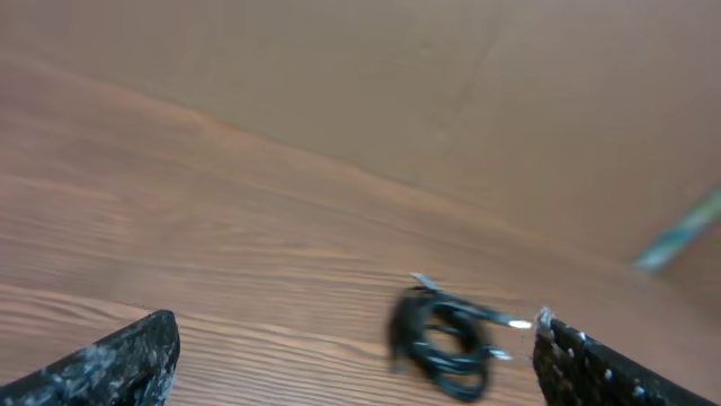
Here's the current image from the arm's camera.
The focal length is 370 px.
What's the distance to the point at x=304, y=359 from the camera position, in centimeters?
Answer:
Around 29.0 centimeters.
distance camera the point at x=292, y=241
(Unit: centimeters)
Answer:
Around 40.4 centimeters.
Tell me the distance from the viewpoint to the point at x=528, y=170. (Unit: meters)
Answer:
Around 0.726 meters.
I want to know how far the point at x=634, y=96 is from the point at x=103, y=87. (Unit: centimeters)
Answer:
Around 87.8 centimeters.
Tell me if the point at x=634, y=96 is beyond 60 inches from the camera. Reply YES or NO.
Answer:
NO.
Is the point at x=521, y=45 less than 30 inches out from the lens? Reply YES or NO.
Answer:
YES.
